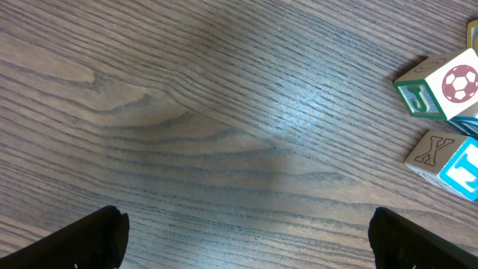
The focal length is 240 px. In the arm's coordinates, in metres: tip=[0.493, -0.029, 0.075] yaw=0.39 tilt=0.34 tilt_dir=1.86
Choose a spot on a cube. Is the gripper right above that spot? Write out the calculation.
Cube: at (437, 88)
Spot straight below the gripper: (234, 169)
Error right in the picture ≈ 0.115 m
Error up in the picture ≈ 0.056 m
Picture right, in the arm's axes = (cos(yaw), sin(yaw)) = (cos(0.39), sin(0.39)) = (0.925, 0.380)
Picture up, in the arm's axes = (-sin(yaw), cos(yaw)) = (-0.380, 0.925)
Move = error right * picture right + error up * picture up = 0.115 * (0.925, 0.380) + 0.056 * (-0.380, 0.925) = (0.085, 0.096) m
Goal = tip + move = (0.493, -0.029) + (0.085, 0.096) = (0.578, 0.067) m
Length of the move = sqrt(0.085^2 + 0.096^2) = 0.128 m
Lined up (within 0.02 m)? 0.128 >= 0.02, so no
